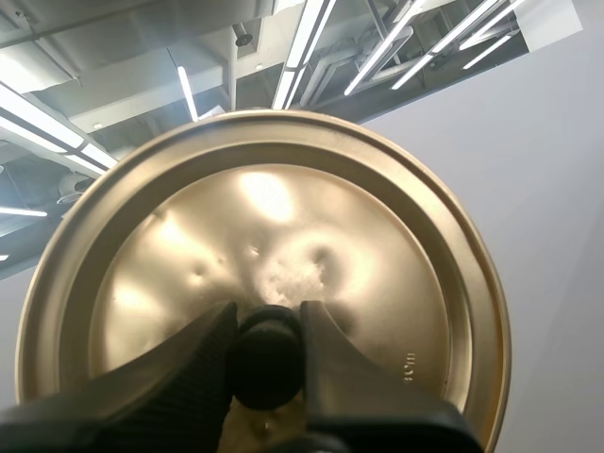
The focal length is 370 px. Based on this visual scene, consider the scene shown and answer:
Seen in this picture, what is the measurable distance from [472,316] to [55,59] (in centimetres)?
301.3

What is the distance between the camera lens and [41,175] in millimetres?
3293

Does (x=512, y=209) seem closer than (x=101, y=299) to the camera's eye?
No

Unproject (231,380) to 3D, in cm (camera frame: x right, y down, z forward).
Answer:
(-2.4, 4.8, 11.3)

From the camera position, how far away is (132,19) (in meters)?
2.174

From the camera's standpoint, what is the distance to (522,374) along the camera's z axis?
52.4cm

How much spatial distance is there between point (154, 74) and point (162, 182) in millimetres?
3147

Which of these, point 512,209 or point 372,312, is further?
point 512,209

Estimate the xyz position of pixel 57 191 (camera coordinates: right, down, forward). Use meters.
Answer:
(-2.297, -0.316, 3.318)

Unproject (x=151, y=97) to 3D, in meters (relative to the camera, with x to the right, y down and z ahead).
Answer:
(-1.355, -1.104, 3.143)

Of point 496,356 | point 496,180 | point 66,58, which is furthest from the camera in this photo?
point 66,58

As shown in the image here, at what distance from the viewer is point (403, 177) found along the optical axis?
0.152 meters

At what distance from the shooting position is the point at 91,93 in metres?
2.821

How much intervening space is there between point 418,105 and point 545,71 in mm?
216

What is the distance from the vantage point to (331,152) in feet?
0.501

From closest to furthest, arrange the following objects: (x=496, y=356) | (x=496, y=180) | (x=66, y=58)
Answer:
(x=496, y=356)
(x=496, y=180)
(x=66, y=58)

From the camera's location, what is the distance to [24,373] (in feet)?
0.436

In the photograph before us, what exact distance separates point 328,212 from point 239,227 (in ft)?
0.124

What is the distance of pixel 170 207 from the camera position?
152 millimetres

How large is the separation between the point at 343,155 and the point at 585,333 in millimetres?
595

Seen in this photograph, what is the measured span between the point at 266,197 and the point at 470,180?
1.412 ft

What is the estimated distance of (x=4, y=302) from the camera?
0.372m
